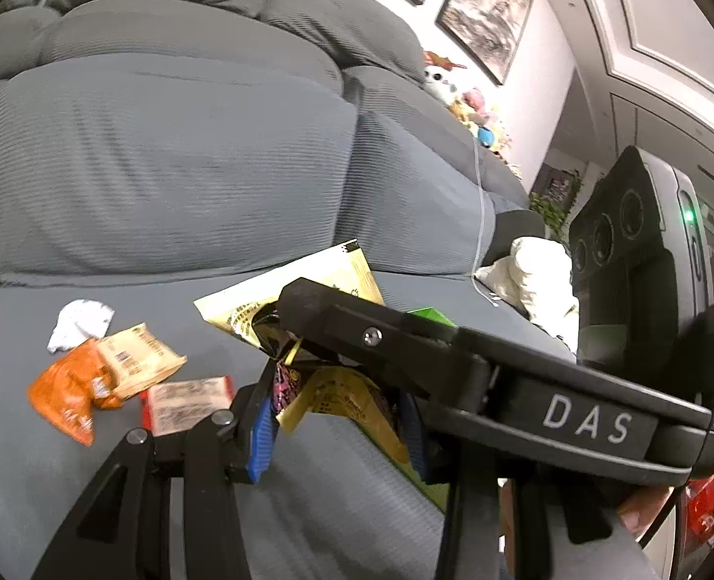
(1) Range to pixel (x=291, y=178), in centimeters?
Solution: 46.7 centimeters
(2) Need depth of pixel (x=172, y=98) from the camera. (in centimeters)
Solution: 29.6 centimeters
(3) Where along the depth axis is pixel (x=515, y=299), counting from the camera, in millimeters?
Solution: 931 millimeters
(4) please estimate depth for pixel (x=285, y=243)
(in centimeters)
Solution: 52.6 centimeters
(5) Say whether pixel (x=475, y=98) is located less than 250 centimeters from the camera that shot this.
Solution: Yes
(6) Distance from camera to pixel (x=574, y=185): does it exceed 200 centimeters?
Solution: Yes
